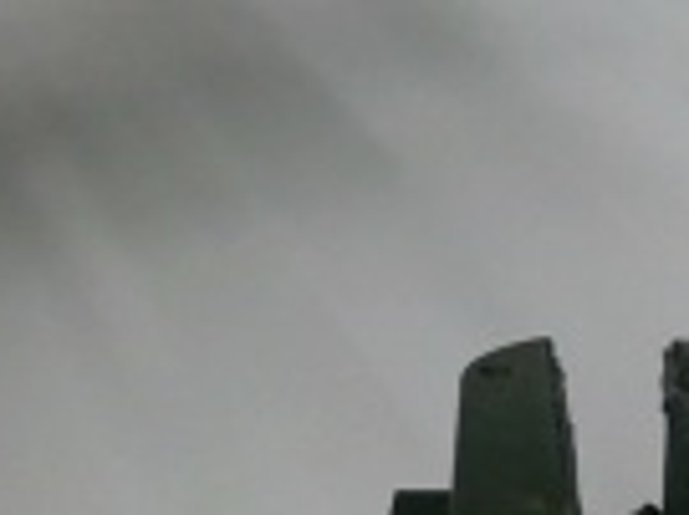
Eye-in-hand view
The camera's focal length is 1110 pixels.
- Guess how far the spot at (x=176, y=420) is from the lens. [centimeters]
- ~19.9 cm
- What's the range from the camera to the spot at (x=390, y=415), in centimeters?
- ~19.0 cm
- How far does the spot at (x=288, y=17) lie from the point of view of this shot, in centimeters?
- ~27.2 cm
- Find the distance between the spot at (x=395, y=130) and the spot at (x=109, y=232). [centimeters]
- ~6.2 cm
